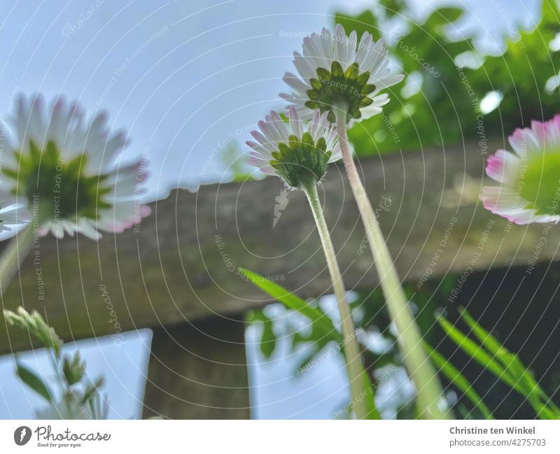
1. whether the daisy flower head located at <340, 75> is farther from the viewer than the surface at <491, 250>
No.
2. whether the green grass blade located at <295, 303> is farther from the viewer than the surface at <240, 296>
No.
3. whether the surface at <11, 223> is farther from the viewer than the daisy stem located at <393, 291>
Yes.
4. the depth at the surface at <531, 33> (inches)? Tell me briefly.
Close to 8.7 inches.
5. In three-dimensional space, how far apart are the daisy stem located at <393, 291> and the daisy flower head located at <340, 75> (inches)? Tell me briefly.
Around 1.8 inches, point to point.
